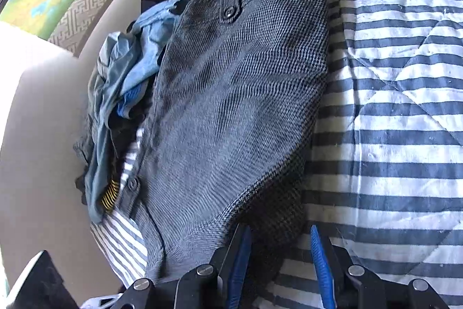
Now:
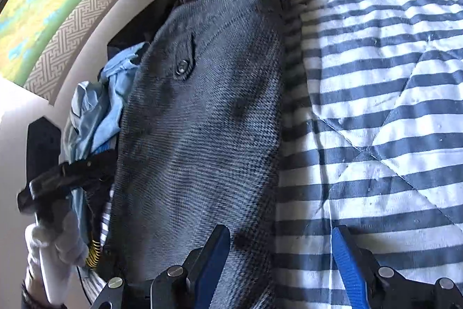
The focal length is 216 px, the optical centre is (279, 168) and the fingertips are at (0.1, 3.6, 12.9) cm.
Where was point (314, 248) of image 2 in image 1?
[344, 154]
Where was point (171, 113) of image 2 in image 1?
[214, 50]
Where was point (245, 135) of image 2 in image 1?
[297, 62]
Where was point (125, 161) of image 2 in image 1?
[162, 93]
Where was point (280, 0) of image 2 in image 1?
out of view
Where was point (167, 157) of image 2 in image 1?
[209, 85]
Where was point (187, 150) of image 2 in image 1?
[239, 74]
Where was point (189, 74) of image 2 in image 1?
[235, 18]
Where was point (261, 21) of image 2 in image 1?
out of view
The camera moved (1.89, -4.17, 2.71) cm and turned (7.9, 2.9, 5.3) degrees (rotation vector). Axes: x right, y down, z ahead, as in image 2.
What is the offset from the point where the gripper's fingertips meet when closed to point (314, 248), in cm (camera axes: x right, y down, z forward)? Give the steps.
In image 1: (344, 154)
Lens distortion: small
Without the rotation = (344, 154) rotated by (-7.9, -2.9, -5.3) degrees = (332, 178)
Disparity in y = 178 − 248 = -70 px
Pixels from centre = 178 − 168 = 10 px
Depth = (focal length × move down − pixels from centre × move ahead) ÷ disparity = (216 × (-4.17) − 10 × 2.71) ÷ (-70) = (-900.72 − 27.1) ÷ (-70) = -927.82 ÷ (-70) = 13.3 cm
Right of the camera ≈ 2.2 cm
Down from the camera ≈ 5.2 cm
Offset = (right, down, depth) − fingertips = (2.2, 5.2, 13.3) − (0.1, 3.6, 12.9) = (2.1, 1.6, 0.4) cm
Is that point where the fingertips would close? maybe
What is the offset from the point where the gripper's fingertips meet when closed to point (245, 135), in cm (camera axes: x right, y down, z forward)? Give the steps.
In image 1: (297, 62)
Lens distortion: too large to triangulate
Depth ≈ 13.7 cm
Right of the camera = (x − centre x) × depth ÷ focal length = (245 − 279) × 13.7 ÷ 216 = -2.2 cm
Down from the camera = (y − centre y) × depth ÷ focal length = (135 − 168) × 13.7 ÷ 216 = -2.1 cm
Offset = (right, down, depth) − fingertips = (-2.2, -2.1, 13.7) − (0.1, 3.6, 12.9) = (-2.3, -5.7, 0.8) cm
Is that point where the fingertips would close? no
